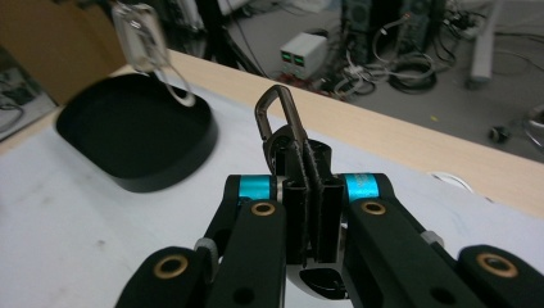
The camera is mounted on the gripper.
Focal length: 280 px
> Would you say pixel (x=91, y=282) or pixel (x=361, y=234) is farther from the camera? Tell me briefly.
Depth comparison of pixel (x=91, y=282) and pixel (x=361, y=234): the farther is pixel (x=91, y=282).
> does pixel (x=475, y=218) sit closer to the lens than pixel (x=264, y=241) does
no
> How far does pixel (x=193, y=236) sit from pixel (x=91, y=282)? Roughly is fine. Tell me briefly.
The segment joining pixel (x=91, y=282) and pixel (x=193, y=236) has a length of 10 cm.
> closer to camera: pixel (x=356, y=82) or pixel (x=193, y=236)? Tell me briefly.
Pixel (x=356, y=82) and pixel (x=193, y=236) differ in depth, and the closer of them is pixel (x=193, y=236).
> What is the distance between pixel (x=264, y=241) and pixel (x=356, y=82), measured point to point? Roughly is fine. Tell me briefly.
The estimated distance from pixel (x=356, y=82) to pixel (x=264, y=241) is 145 cm.
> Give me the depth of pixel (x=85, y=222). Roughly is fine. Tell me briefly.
Along the camera's viewing axis, pixel (x=85, y=222) is 31 cm out.
